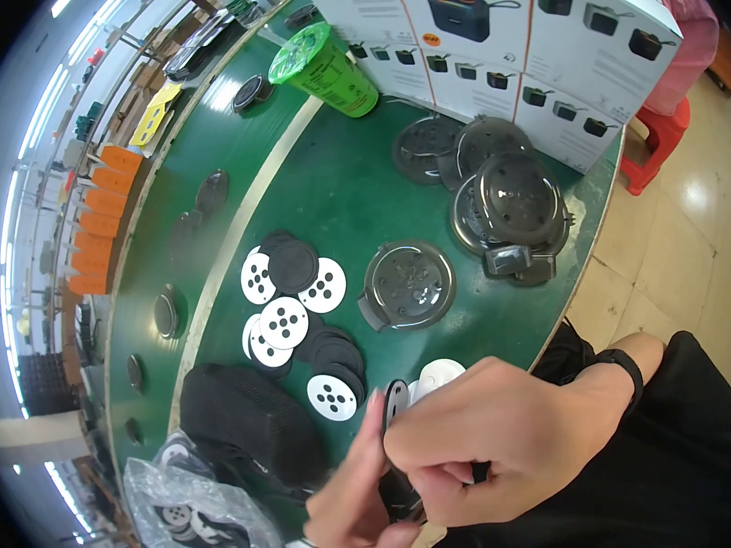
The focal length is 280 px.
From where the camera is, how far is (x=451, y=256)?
10.92 inches

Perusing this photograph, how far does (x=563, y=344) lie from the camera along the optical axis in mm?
344

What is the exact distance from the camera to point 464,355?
262mm

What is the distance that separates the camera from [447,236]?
0.924ft

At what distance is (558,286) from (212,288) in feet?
1.513

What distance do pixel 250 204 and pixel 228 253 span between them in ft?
0.261

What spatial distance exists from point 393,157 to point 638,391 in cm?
33.7

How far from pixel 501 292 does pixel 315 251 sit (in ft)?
0.694

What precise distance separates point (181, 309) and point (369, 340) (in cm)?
35.8

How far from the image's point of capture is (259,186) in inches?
14.67

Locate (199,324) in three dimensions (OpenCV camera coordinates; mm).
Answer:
(-274, 79, 395)

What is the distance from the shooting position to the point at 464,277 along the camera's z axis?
0.270 metres

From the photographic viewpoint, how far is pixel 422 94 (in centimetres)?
28.4

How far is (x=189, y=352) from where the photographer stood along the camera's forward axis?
1.308 ft

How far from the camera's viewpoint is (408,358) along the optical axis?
0.278m

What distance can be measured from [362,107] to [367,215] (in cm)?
14.4

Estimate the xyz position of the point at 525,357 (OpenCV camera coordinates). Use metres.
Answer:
(0.161, 0.084, 0.241)

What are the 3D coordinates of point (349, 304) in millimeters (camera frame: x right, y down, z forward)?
(-18, 34, 309)
